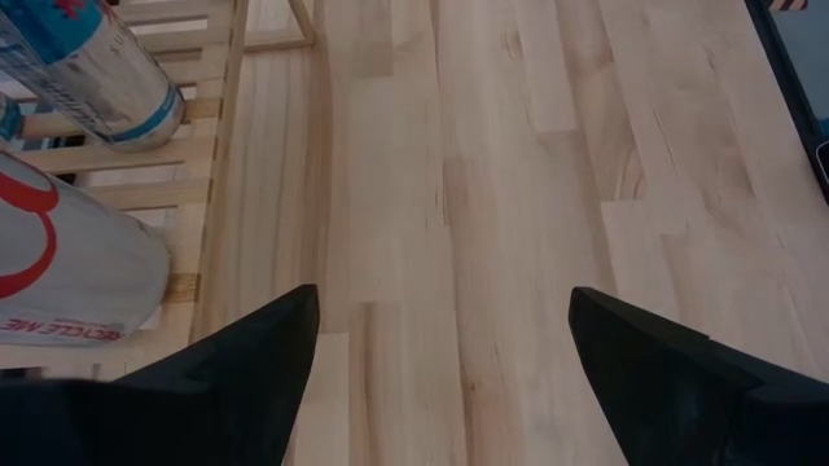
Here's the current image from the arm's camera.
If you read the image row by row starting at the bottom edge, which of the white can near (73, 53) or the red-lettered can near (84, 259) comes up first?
the red-lettered can

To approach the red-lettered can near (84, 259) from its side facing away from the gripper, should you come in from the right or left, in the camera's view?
left

